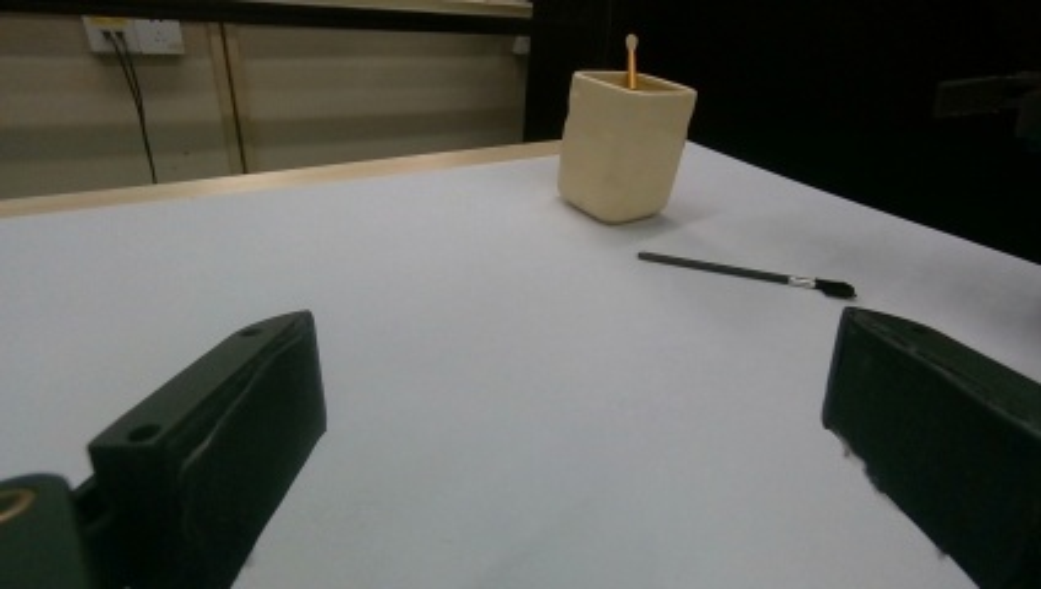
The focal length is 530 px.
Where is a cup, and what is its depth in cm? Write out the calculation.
Pixel: (627, 123)
Endpoints: (566, 134), (678, 162)
Size in pixels = √((678 − 566)² + (162 − 134)²) = 115 px
Actual size ≈ 9.6 cm
Depth = focal length × actual size ÷ size in pixels = 530 × 9.6 ÷ 115 = 44.2 cm
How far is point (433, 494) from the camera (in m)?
0.21
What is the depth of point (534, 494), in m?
0.21
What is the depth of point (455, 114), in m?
1.72
